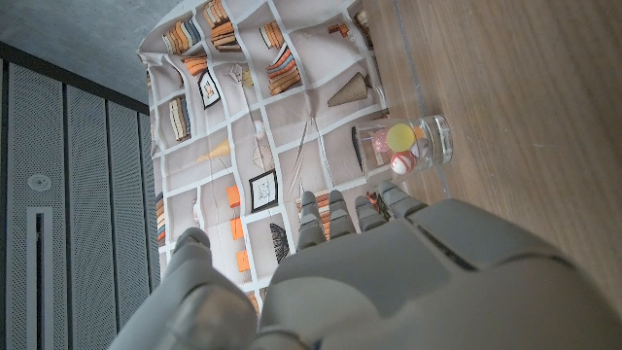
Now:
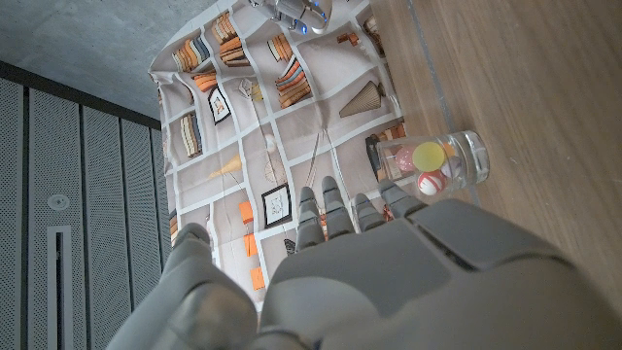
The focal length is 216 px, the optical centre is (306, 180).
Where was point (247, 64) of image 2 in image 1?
[238, 50]
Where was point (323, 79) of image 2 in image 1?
[313, 68]
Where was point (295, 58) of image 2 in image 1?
[287, 46]
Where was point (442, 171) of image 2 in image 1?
[412, 151]
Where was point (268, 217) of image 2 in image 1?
[255, 201]
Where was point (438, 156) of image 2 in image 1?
[409, 137]
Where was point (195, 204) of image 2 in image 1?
[182, 188]
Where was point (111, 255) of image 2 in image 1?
[94, 238]
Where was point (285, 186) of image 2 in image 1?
[272, 172]
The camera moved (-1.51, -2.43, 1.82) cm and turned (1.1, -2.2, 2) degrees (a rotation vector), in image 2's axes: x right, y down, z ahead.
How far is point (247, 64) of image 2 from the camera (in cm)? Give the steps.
Match in image 1: (238, 50)
Lens distortion: small, but non-square pixels can throw off triangulation
Depth ≈ 78.7 cm
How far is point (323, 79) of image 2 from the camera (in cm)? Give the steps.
Match in image 1: (313, 68)
Lens distortion: small, but non-square pixels can throw off triangulation
Depth ≈ 67.8 cm
